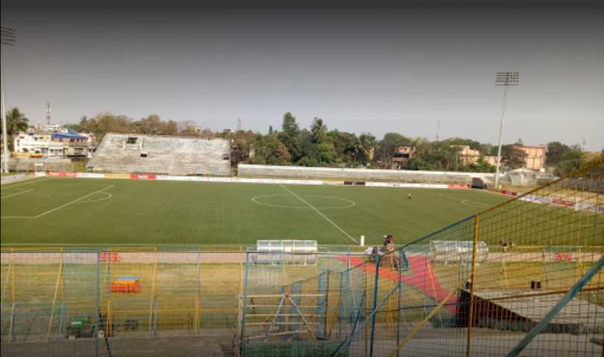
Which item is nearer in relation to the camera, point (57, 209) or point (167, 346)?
point (167, 346)

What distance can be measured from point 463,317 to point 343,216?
17490 millimetres

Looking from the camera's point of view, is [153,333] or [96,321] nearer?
[96,321]

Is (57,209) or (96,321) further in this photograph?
(57,209)

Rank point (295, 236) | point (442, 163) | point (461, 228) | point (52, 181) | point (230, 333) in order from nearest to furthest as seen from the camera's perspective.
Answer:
1. point (461, 228)
2. point (230, 333)
3. point (295, 236)
4. point (52, 181)
5. point (442, 163)

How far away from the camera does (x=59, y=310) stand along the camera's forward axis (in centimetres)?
878

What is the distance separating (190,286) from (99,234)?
9.64 metres

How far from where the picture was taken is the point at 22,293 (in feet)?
31.4

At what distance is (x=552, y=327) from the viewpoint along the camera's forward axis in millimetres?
6000

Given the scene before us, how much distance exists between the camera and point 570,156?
147 ft

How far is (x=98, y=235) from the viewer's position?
18.5 metres

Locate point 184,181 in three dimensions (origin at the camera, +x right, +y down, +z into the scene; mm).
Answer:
(-12852, 326, 42969)

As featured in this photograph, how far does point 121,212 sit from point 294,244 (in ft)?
45.8

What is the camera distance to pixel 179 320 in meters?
9.17

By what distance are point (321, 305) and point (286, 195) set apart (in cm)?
2702

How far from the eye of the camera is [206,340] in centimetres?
618

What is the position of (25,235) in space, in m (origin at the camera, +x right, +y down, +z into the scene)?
(-11.30, 2.35, 16.06)

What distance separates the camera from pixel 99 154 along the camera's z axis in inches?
1993

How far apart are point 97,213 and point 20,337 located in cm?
1977

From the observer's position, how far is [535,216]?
16.6ft

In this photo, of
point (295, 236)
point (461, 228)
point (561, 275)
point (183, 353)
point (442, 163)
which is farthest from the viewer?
point (442, 163)

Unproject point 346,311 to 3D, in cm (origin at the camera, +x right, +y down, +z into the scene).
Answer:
(83, 248, 734)

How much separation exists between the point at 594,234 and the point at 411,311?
21.1ft
